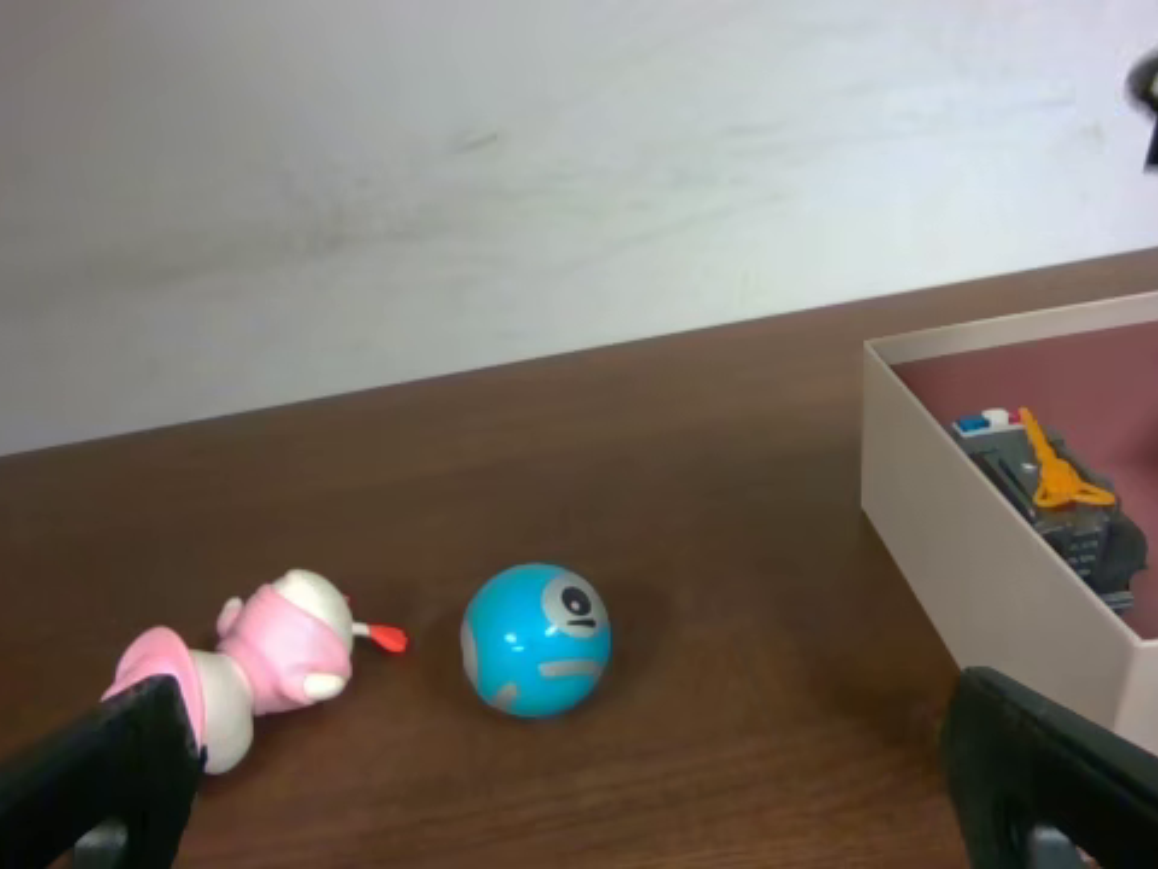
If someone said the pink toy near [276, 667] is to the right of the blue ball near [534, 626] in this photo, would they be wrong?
yes
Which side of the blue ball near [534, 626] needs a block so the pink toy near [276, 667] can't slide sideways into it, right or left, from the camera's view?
left
